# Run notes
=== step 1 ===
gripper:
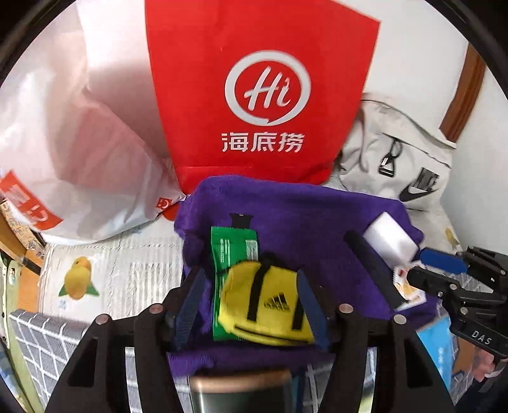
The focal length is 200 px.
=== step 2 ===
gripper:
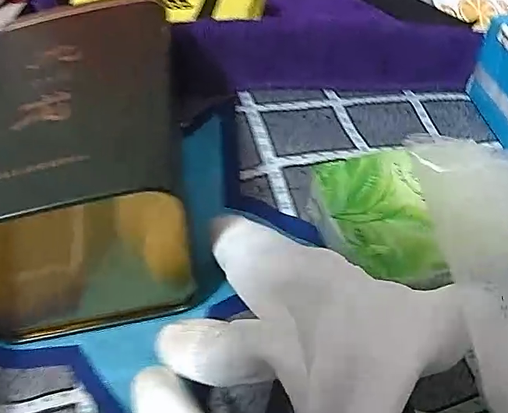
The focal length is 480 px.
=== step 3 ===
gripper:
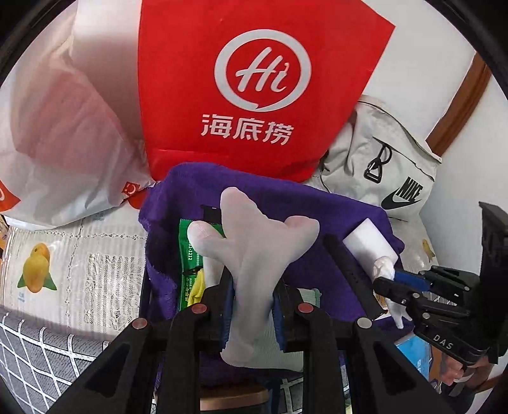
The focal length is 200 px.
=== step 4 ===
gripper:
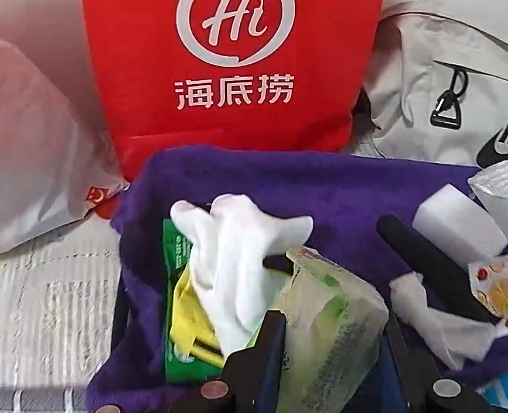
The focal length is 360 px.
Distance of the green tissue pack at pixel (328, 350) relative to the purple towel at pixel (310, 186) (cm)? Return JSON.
{"result_cm": 24.1}
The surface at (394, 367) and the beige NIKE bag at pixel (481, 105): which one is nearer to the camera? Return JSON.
{"result": "surface at (394, 367)"}
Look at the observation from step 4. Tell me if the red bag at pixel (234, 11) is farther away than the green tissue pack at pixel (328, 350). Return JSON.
{"result": true}
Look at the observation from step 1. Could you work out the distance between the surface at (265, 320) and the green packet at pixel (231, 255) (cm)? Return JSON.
{"result_cm": 8.2}
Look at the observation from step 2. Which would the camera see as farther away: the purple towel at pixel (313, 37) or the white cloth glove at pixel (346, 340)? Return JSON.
{"result": "purple towel"}
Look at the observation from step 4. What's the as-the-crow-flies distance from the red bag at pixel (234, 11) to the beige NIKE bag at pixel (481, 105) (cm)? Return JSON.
{"result_cm": 25.2}
